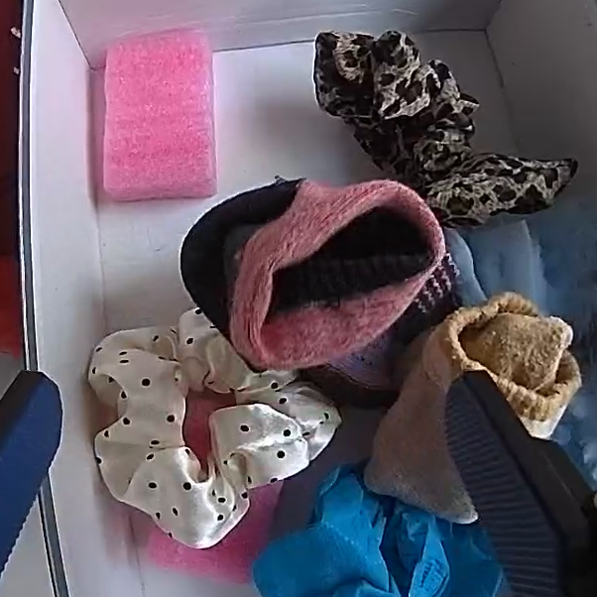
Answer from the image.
**Question:** If the pink knit hat at [327, 270] stays put and the polka-dot scrunchie at [198, 438] is nudged so they separate, which way is the polka-dot scrunchie at [198, 438] nudged, left or right, as the camera sees it?
**Answer:** Left.

**Question:** If the arm must approach the leopard scrunchie at [417, 126] from the side without crossing over the pink sponge at [161, 116] in the image, should it come from the left or right?
**Answer:** Right.

**Question:** If the arm carries something sideways from the pink knit hat at [327, 270] to the pink sponge at [161, 116], which direction does it move across the picture, left or right?
**Answer:** Left.

**Question:** Moving sideways at a steady speed, the leopard scrunchie at [417, 126] would exit the picture quickest by heading which way, left or right?
**Answer:** Right.

**Question:** Using screen coordinates where y increases downward, is the dy needed to move a cursor from the pink sponge at [161, 116] to the polka-dot scrunchie at [198, 438] negative or positive?
**Answer:** Positive.

